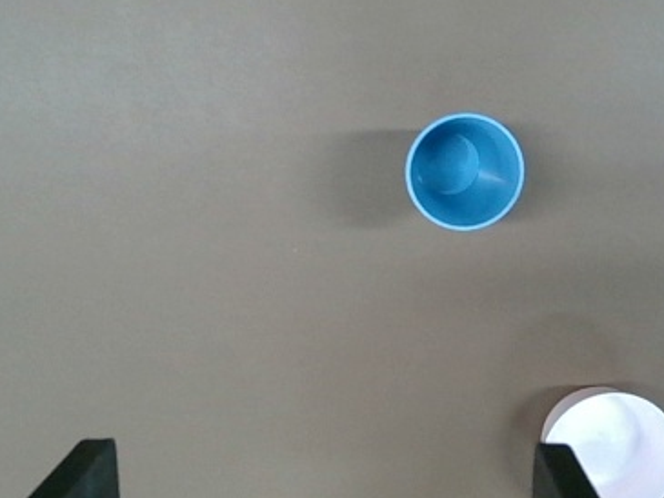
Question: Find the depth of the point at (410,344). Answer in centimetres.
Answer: 62.9 cm

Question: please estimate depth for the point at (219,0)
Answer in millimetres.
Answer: 583 mm

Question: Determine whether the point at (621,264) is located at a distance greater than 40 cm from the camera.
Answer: Yes

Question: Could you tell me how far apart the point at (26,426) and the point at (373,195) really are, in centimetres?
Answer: 37.7 cm

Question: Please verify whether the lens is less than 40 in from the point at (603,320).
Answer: Yes

